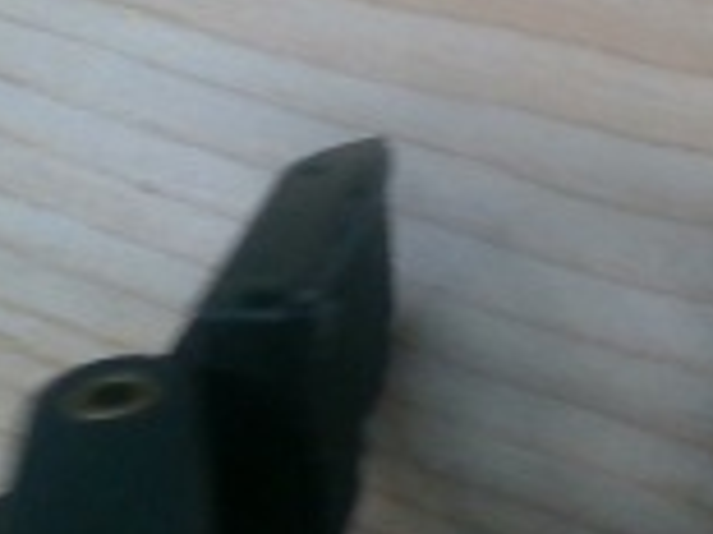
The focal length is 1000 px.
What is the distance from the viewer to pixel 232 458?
0.07m

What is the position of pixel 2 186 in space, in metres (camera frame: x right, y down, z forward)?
(-0.042, -0.010, 0.128)

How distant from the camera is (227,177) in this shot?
124mm

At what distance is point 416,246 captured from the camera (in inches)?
4.61

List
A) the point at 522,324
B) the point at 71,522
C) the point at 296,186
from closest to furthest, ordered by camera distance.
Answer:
the point at 71,522
the point at 296,186
the point at 522,324

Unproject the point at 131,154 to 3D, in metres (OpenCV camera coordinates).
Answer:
(-0.027, -0.014, 0.128)

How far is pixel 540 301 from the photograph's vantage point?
0.367 feet

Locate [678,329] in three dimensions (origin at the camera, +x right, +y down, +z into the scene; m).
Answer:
(0.036, 0.007, 0.108)

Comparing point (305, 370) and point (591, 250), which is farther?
point (591, 250)

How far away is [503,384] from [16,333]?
0.06 m

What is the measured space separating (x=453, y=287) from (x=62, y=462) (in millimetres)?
58

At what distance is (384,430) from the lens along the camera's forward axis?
109 mm

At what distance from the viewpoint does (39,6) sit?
0.14m

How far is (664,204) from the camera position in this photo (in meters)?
0.12

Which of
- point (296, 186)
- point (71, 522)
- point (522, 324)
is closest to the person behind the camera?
point (71, 522)

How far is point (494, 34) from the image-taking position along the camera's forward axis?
128 millimetres

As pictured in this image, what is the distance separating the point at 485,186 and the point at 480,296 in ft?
0.05

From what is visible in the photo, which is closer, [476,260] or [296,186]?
[296,186]

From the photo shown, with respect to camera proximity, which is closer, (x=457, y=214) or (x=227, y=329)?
(x=227, y=329)

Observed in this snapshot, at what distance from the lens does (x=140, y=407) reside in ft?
0.23

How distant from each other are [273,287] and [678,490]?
0.05 m

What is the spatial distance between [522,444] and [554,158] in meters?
0.04

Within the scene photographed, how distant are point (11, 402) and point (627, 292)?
68 mm
